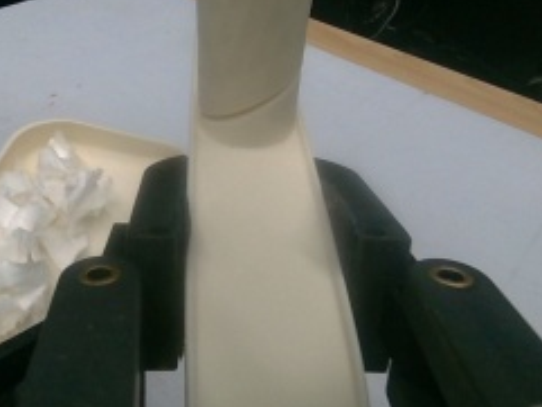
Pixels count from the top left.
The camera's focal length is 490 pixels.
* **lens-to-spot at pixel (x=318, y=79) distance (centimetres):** 42.1
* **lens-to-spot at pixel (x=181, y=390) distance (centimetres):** 20.6
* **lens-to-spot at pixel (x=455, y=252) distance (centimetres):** 28.9
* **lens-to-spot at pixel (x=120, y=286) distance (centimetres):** 6.8
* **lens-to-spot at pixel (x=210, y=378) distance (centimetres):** 7.2
